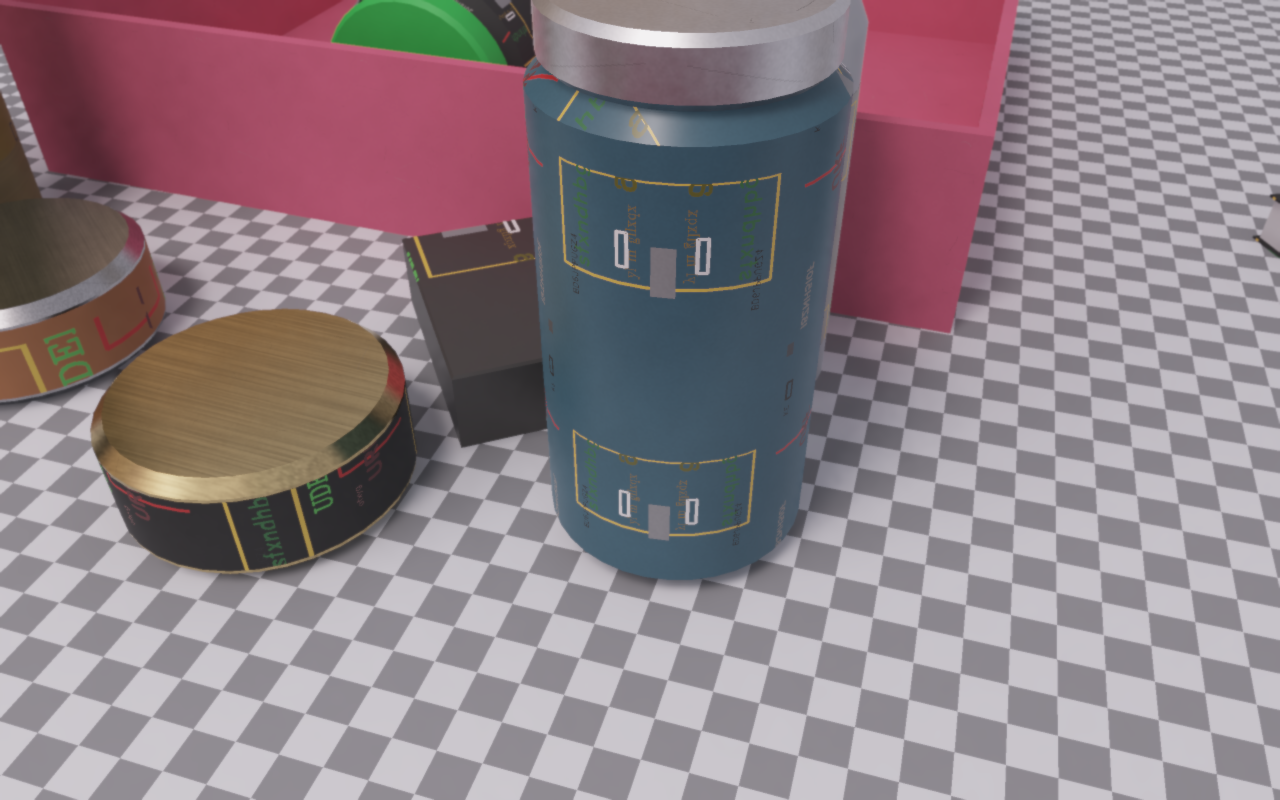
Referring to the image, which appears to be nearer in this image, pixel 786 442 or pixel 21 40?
pixel 786 442

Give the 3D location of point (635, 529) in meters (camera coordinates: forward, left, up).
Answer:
(0.267, 0.001, -0.033)

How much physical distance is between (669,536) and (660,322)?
0.065 metres

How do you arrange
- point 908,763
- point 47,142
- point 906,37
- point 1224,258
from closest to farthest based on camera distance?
point 908,763 → point 1224,258 → point 47,142 → point 906,37

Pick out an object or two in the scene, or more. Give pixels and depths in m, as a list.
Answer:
- jar (683,266): 0.217 m

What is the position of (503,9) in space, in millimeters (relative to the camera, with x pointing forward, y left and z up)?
(420, 55, 156)

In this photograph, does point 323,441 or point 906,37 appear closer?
point 323,441

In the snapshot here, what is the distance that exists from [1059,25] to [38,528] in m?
0.594

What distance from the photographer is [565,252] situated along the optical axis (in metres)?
0.228

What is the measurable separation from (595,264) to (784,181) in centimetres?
4.3

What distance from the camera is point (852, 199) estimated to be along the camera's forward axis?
1.170 feet

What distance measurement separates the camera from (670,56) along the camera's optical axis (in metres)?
0.193

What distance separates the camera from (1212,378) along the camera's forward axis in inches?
13.97

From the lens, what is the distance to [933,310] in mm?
372

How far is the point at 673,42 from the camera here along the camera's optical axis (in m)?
0.192

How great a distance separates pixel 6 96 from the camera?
54.3 cm

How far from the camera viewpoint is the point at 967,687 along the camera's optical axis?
0.843 feet

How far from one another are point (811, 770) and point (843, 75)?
15.4 cm
